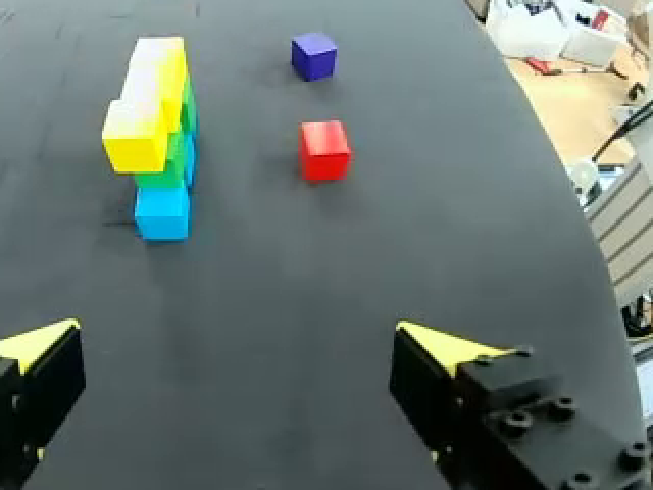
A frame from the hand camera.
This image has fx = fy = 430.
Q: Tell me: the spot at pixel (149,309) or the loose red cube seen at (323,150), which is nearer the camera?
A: the spot at pixel (149,309)
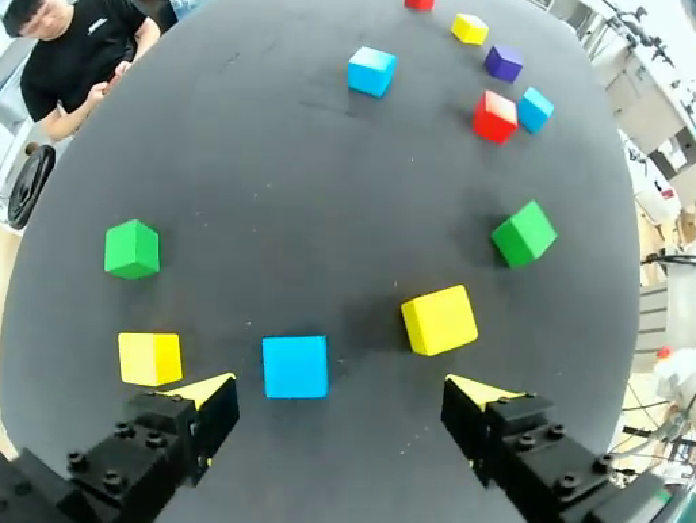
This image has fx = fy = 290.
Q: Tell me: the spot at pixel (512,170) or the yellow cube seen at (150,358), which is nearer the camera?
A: the yellow cube seen at (150,358)
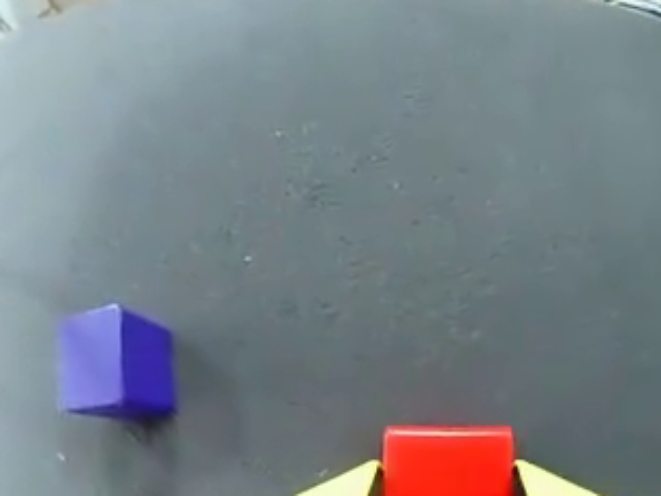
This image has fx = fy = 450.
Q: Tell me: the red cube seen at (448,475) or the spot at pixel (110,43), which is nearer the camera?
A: the red cube seen at (448,475)
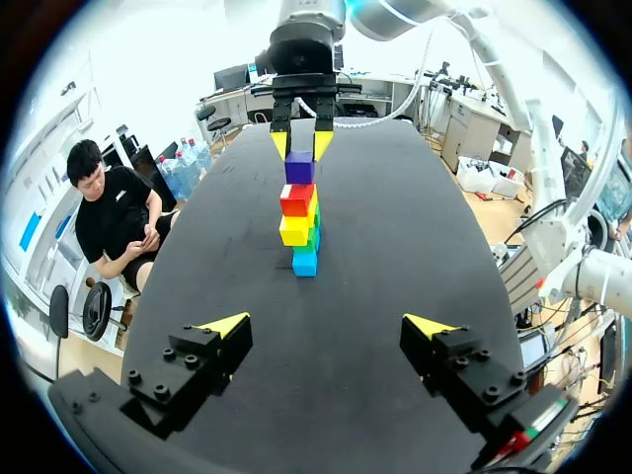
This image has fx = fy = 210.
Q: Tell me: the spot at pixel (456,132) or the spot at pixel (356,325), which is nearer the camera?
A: the spot at pixel (356,325)
